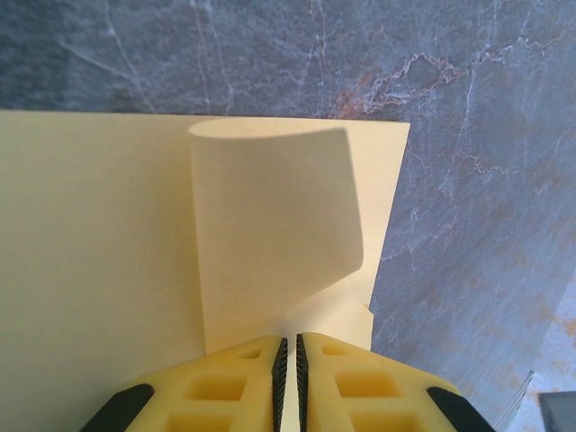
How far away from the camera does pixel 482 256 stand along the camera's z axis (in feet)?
0.609

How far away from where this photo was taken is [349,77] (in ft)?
0.253

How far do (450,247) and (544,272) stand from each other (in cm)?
25.8

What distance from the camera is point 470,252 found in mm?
169

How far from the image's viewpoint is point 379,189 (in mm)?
97

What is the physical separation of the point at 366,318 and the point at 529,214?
0.166 metres

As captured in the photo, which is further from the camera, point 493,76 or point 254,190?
point 493,76

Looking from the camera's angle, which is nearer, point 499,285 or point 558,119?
point 558,119

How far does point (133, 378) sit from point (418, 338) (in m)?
0.136

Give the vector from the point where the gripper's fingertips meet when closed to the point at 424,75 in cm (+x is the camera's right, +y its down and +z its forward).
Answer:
(3.7, -7.3, 0.2)

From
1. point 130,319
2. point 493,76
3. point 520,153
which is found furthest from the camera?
point 520,153

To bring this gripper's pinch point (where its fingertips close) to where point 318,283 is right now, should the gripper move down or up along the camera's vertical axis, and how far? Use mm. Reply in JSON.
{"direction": "up", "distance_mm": 17}

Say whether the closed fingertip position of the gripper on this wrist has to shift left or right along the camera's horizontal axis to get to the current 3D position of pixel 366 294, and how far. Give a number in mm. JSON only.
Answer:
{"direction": "right", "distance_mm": 25}

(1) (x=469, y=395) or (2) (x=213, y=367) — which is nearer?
(2) (x=213, y=367)

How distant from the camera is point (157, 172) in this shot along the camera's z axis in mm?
56

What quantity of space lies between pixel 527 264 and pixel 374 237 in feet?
0.763

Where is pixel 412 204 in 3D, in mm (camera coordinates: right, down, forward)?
(42, -4, 115)

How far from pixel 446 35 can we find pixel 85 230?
0.101 metres

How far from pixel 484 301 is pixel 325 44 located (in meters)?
0.210

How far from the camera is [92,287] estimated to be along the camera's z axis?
2.16 inches

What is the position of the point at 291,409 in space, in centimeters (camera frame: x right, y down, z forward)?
(0.2, 5.8, 10.5)

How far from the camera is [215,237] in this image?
0.067 m

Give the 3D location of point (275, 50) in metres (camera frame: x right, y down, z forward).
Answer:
(-0.001, -0.030, 0.063)

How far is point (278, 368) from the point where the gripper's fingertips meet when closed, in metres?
0.020

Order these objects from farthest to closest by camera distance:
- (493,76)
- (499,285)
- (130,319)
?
(499,285), (493,76), (130,319)

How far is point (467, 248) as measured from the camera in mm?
165

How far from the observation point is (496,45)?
0.117 meters
